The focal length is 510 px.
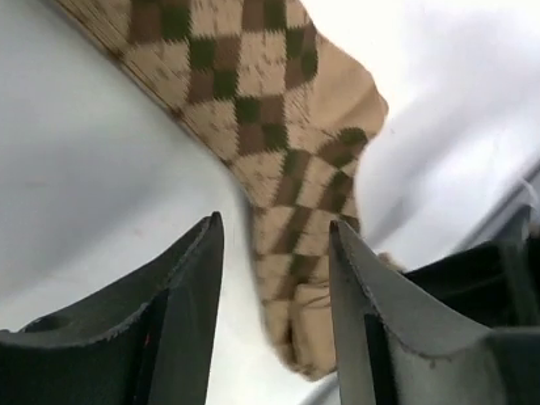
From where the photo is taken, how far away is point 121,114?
6.96 inches

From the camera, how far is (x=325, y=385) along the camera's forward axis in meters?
0.324

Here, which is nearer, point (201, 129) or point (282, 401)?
point (201, 129)

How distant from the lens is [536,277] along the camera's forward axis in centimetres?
22.8

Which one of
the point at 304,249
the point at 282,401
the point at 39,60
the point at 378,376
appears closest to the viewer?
the point at 378,376

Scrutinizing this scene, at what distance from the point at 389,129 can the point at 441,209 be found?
0.113 m

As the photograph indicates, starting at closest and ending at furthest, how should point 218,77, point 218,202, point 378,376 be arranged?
point 378,376, point 218,77, point 218,202

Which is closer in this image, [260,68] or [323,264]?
[260,68]

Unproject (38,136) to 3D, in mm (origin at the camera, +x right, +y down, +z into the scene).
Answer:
(-71, -20, 159)

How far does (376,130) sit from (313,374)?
0.129 metres

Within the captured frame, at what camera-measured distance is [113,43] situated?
0.161 meters

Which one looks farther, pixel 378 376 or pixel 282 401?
pixel 282 401

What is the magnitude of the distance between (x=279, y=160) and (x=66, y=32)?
0.328 feet

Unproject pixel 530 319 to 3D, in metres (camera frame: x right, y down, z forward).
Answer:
(0.106, 0.048, 0.206)

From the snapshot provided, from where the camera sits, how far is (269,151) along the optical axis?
21.7cm

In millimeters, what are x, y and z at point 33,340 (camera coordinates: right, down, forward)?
(-29, 17, 65)

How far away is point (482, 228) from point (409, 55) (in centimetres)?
23.1

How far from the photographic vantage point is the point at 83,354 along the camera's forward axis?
0.056 meters

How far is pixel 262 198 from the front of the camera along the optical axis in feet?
0.732

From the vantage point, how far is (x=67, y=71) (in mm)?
160

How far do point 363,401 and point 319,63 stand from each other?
0.601 ft

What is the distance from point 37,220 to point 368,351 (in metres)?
0.131

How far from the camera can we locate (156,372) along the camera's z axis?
0.274 ft
